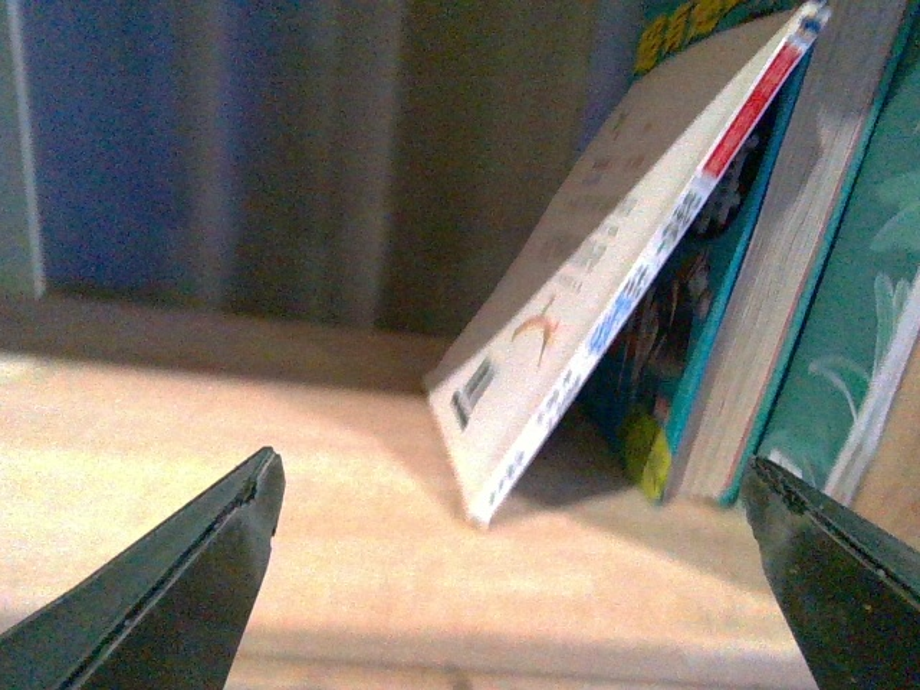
is the thicker teal book @ (856, 273) left of the jaws
Return a boolean.

false

How much space is there between your fingertips and the colourful teal-and-yellow cover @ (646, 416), in centimeters? Tell me briefly.

19cm from the fingertips.

Which way to the white book @ (575, 316) from the tool tip, left or right? Tell me briefly.

Right!

Report the distance the thicker teal book @ (856, 273) lies ahead of the fingertips along the gripper's heading. In centimeters, please. Tell me briefly.

12cm forward.

How far does the hand have to reach forward to get level with the white book @ (575, 316), in centimeters? Tell me briefly.

12cm forward.

